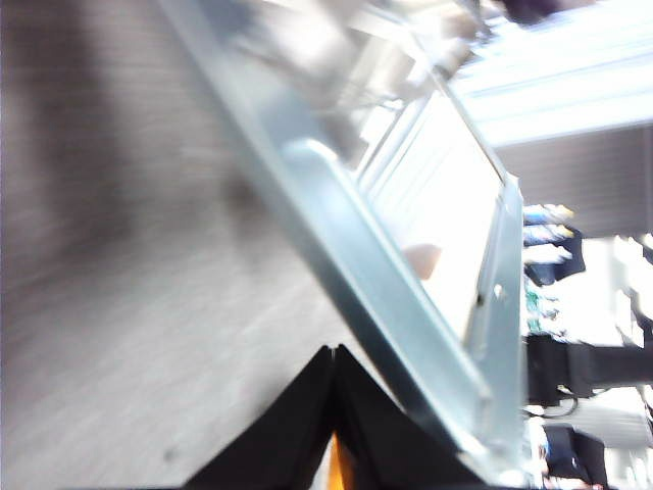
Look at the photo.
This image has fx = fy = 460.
Prompt: Tell me how far into the scene the surface at <152, 361> sits, measured from the camera. No need to be exact. Reply in plain English.
Response: The surface at <152, 361> appears at a camera distance of 150 millimeters.

Prompt: What's the range from the camera to the surface at <95, 391>? No need to be exact. Reply in plain English.
Response: Along the camera's viewing axis, the surface at <95, 391> is 131 millimeters out.

Prompt: Find the depth of the surface at <139, 105>. No need to be exact. Reply in plain English.
Response: The surface at <139, 105> lies at roughly 155 millimeters from the camera.

